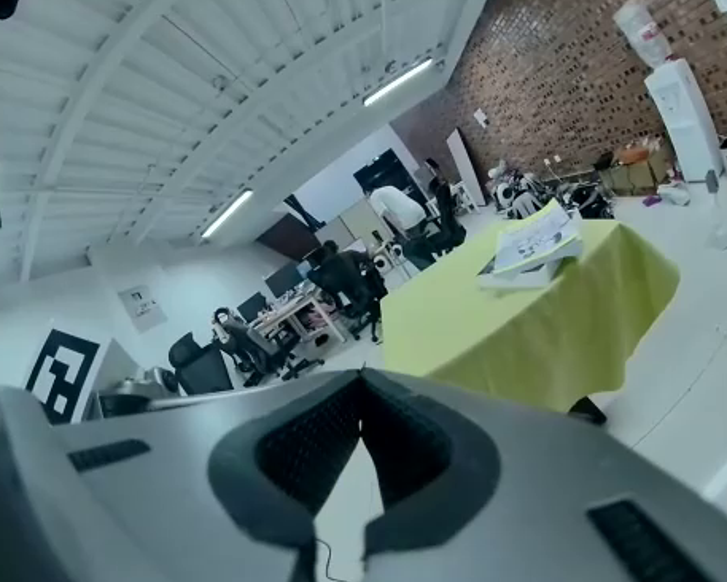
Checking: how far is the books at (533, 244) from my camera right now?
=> ~0.45 m
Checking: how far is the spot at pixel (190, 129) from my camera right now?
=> ~1.82 m
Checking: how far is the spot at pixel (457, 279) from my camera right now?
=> ~0.71 m
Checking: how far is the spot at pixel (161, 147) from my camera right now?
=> ~1.75 m
